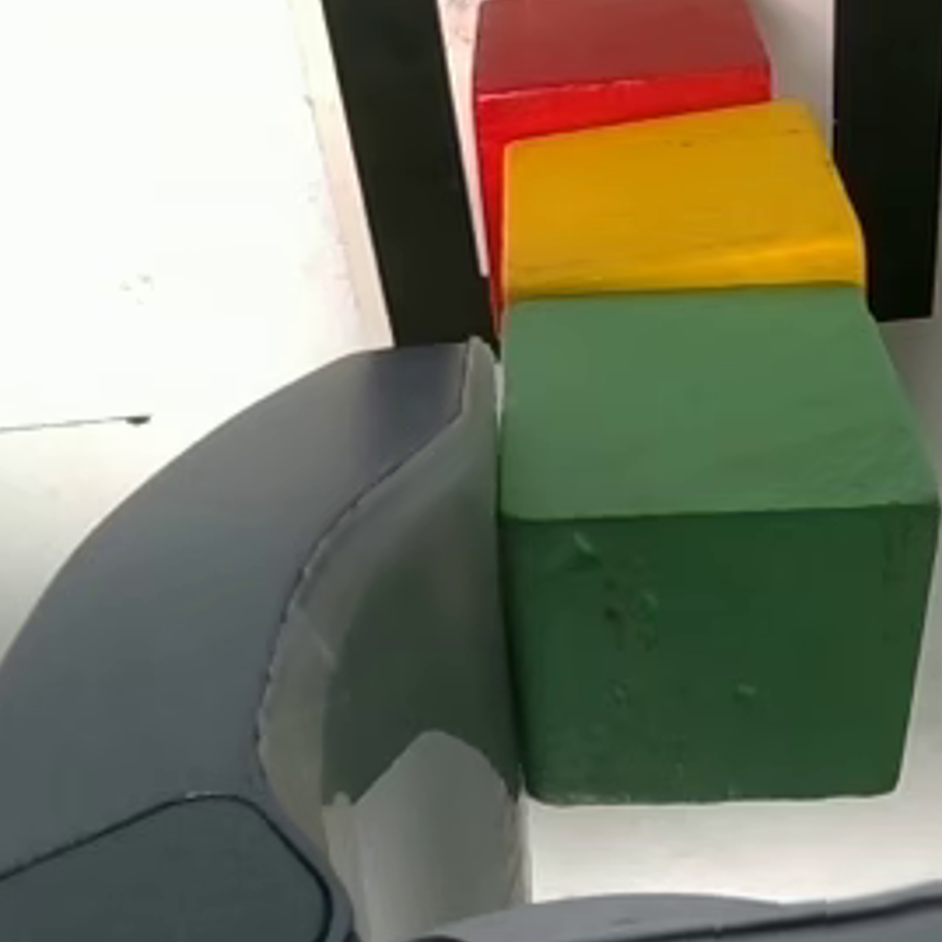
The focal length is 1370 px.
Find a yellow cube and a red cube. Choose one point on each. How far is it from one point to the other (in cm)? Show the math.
Yellow cube: pixel (719, 201), depth: about 15.9 cm
Red cube: pixel (572, 61), depth: about 18.8 cm
Gap across the image: about 3.0 cm
Depth gap = 18.8 - 15.9 = 2.9 cm
Straight-line distance = sqrt(gap across the image^2 + depth gap^2) = sqrt(3.0^2 + 2.9^2) = 4.2 cm
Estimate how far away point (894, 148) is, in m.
0.226
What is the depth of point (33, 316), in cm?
25.1
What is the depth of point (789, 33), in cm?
21.5
